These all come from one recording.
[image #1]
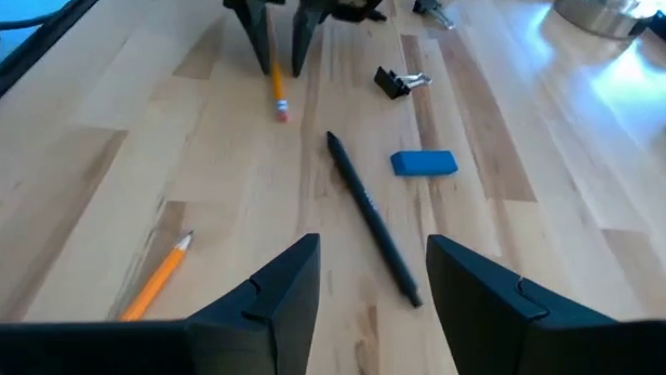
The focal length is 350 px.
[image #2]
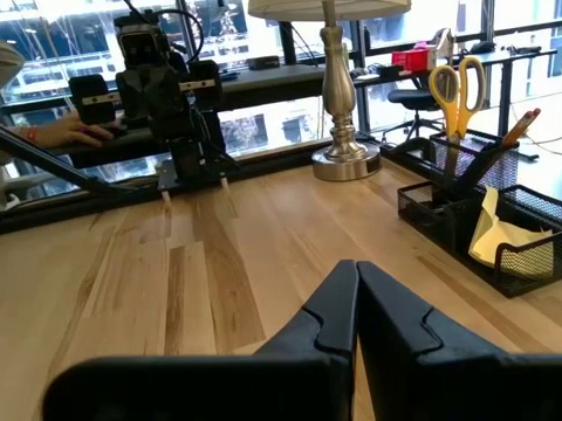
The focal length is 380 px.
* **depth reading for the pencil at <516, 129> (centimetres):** 36.4
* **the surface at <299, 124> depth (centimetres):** 349.4
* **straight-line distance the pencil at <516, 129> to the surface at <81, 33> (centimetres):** 371.9
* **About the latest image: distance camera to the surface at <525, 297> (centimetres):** 31.5
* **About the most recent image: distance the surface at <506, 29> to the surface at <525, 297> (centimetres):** 492.1
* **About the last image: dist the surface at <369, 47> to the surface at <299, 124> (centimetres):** 103.3
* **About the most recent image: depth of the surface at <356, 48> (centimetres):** 345.4
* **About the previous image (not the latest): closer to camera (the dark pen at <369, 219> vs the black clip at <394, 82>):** dark pen
